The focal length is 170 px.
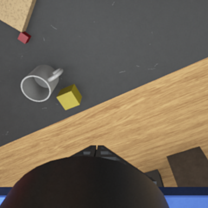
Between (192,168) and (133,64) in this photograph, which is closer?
(133,64)

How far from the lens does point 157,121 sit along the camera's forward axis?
4.620ft

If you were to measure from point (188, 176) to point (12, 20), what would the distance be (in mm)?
1577

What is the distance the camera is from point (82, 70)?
0.475 metres

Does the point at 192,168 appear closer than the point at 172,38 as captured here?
No

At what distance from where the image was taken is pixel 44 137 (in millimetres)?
1536

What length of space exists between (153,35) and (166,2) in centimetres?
7.4

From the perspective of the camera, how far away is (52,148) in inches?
63.35

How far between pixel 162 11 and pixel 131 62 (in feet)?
0.457

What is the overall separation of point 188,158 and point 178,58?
4.437 ft

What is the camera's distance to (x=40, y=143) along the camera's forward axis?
1578 millimetres

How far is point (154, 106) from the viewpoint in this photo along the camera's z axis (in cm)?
133.1

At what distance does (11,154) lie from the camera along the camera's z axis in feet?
5.484

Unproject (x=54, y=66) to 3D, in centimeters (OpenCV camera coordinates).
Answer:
(-14.0, -10.5, 47.2)

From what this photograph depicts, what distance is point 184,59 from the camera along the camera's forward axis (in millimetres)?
450

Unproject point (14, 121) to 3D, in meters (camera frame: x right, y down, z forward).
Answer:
(-0.310, 0.061, 0.580)

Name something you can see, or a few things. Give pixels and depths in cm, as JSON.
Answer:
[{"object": "block", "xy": [24, 37], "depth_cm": 41.4}, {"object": "box", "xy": [13, 12], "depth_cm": 38.0}, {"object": "mug", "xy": [38, 85], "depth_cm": 49.2}, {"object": "cube", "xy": [69, 97], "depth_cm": 46.7}]
